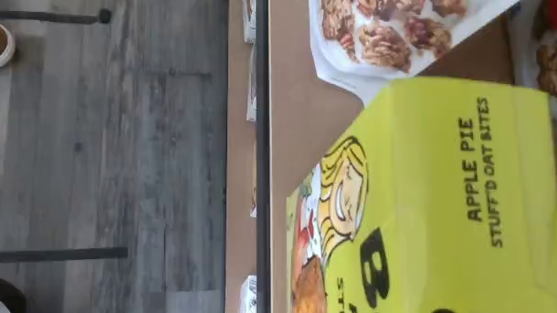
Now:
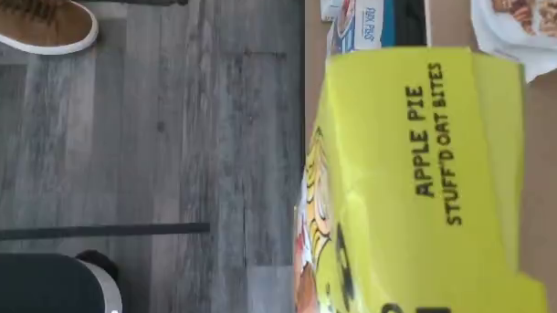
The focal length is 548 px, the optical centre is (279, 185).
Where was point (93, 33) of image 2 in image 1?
[8, 51]
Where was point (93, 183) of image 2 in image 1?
[4, 207]
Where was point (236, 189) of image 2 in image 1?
[157, 212]
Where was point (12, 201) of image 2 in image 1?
out of view
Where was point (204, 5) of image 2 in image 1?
[127, 25]
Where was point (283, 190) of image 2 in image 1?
[206, 212]
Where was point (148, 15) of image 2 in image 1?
[68, 34]
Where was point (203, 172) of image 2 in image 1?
[122, 194]
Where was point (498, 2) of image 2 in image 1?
[327, 29]
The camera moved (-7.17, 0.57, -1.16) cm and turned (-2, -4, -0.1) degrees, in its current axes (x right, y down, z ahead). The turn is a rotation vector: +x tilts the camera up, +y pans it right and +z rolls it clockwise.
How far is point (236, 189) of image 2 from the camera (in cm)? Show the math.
Match in image 1: (157, 212)
Lens distortion: small
With the camera's turn undone = (157, 212) rotated by (2, 4, 0.1) degrees = (197, 192)
Disparity in x = 197 - 236 = -39 px
Pixels from centre = 197 - 279 = -82 px
Depth = (focal length * move right - pixels from centre * move ahead) / disparity = (548 * (-7.17) - (-82) * (-1.16)) / (-39) = (-3929.16 - 95.12) / (-39) = -4024.28 / (-39) = 103.2 cm
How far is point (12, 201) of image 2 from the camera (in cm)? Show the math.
Match in image 1: out of view, so can't triangulate
Depth by eye ≈ 100.8 cm
